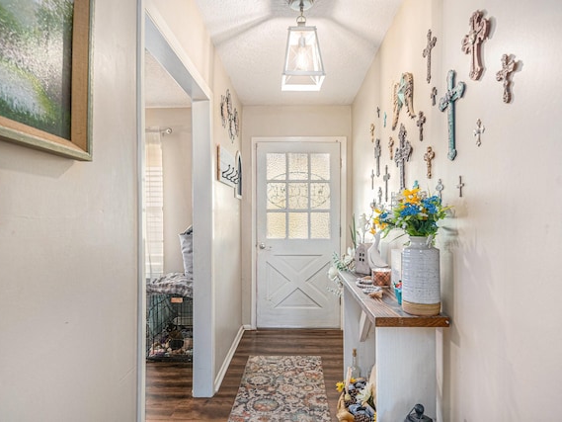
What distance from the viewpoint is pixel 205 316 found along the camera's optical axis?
2.45 m

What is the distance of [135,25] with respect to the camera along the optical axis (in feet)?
4.20

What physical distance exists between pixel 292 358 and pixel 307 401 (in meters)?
0.74

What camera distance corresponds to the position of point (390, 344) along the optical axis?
4.69ft

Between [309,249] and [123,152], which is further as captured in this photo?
[309,249]

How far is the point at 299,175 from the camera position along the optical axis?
3.97 m

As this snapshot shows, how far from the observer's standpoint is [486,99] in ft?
3.69

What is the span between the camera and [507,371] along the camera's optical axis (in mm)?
1013

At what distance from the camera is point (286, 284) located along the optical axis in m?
3.97

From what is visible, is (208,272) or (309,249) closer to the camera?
(208,272)

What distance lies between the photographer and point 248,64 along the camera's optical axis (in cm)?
293

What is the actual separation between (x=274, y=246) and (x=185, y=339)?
1.30 metres

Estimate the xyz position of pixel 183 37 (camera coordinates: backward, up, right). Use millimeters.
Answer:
(-1873, 894, -502)

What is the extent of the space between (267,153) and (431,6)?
8.32 ft

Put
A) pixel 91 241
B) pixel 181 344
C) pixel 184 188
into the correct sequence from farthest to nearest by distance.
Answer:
pixel 184 188 → pixel 181 344 → pixel 91 241

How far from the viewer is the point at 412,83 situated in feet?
6.01

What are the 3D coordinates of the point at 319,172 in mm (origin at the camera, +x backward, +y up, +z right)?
(-3981, 423, 424)

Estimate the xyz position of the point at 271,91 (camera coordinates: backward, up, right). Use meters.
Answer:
(-3.54, 1.17, -0.10)

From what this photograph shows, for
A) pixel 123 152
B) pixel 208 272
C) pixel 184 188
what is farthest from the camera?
pixel 184 188

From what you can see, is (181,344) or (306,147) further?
(306,147)

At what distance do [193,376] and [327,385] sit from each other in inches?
37.6

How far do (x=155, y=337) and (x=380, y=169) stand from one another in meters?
2.45

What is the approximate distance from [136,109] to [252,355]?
2.51 m
